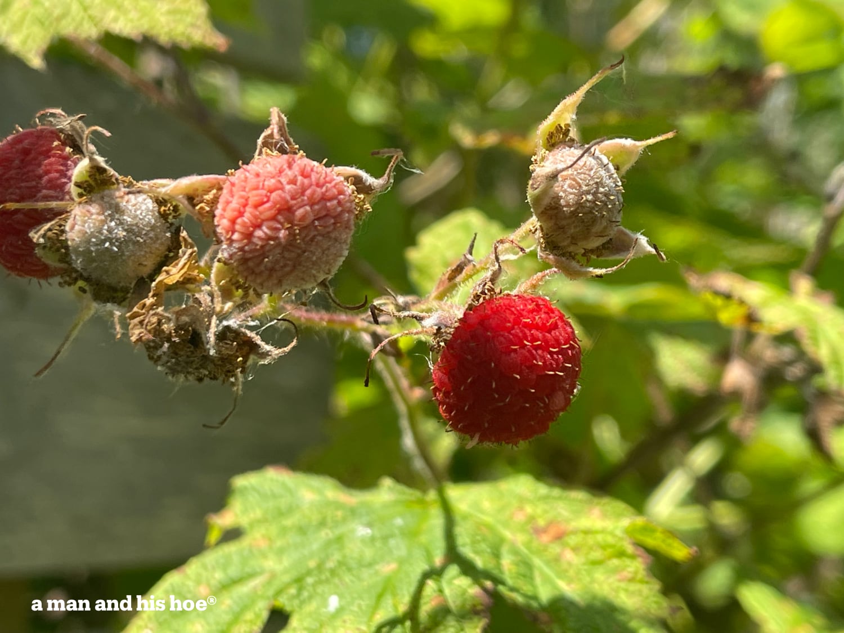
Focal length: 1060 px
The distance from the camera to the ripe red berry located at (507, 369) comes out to 10.6 cm.
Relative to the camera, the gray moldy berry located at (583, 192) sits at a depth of 10.9 cm.
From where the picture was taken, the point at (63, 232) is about 11.3 cm away.
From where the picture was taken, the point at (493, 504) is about 14.1 cm away.
